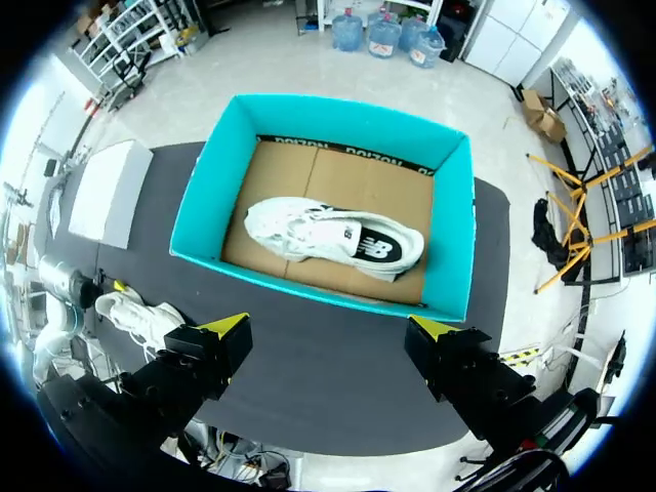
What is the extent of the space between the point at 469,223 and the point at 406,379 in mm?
317

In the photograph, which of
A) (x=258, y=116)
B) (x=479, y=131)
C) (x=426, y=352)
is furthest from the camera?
(x=479, y=131)

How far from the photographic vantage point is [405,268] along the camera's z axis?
298 millimetres

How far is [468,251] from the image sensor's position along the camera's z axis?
0.243m

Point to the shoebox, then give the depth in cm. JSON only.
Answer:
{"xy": [329, 115], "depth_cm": 31.7}

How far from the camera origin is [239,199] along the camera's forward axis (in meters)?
0.410

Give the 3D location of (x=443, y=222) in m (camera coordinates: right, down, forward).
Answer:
(0.194, -0.033, 0.338)

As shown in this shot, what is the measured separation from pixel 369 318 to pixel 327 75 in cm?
184.9

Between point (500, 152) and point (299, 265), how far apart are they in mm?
1905

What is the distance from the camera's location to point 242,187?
414 mm

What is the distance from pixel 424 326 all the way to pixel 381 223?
24.7 cm

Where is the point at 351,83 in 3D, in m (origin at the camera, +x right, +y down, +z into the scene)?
(0.165, -1.262, 1.393)

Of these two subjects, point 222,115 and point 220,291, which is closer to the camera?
point 222,115

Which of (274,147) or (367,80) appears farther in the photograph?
(367,80)

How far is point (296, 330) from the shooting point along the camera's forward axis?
14.66 inches

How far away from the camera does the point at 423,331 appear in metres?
0.090

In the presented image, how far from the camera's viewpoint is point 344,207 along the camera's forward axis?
0.403 metres

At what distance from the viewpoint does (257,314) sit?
0.378m
